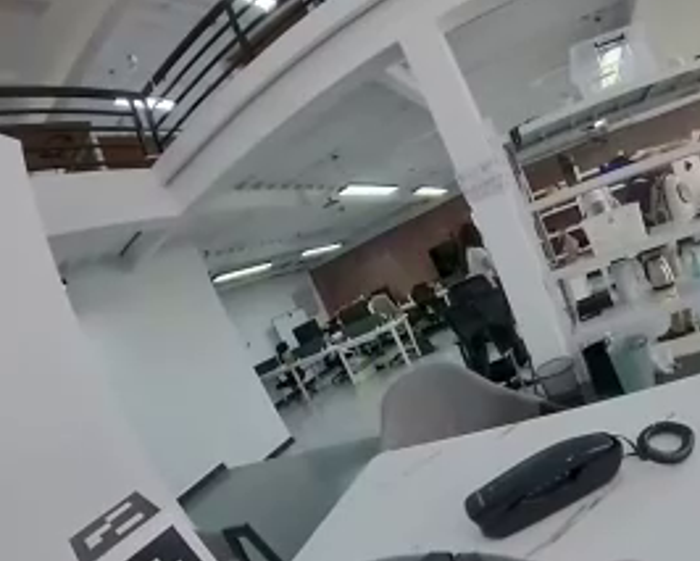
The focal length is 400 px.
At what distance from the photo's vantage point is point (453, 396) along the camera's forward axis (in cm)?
103.5

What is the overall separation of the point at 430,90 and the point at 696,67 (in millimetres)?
1441

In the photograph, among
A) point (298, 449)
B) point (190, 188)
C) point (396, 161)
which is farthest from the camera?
point (396, 161)

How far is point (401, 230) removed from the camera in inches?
226.95

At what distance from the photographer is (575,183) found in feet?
6.377

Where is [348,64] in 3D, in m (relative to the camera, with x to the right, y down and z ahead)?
(-0.052, -1.329, 2.426)

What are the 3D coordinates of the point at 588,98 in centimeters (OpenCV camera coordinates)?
(118.6, -102.2, 182.5)

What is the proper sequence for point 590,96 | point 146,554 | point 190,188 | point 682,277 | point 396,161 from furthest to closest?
point 396,161 > point 190,188 > point 682,277 > point 590,96 > point 146,554

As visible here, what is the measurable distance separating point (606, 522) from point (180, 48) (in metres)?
4.184

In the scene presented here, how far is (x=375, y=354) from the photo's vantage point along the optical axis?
5.937 meters

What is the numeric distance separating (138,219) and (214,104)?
1098mm

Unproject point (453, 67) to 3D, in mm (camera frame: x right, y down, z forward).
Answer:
(538, -1248, 2180)

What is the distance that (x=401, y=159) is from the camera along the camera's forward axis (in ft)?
16.478

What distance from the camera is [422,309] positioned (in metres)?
5.698

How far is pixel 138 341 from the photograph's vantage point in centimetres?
408.3

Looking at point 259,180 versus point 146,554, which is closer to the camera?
point 146,554

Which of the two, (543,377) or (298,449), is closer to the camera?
(543,377)

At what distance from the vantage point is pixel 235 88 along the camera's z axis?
9.184 ft

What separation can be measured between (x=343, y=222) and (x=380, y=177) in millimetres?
826

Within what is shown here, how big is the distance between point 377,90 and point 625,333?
8.854 ft

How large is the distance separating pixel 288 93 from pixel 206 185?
1.021m

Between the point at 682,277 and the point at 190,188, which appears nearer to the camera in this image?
the point at 682,277

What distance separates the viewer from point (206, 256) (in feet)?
17.665
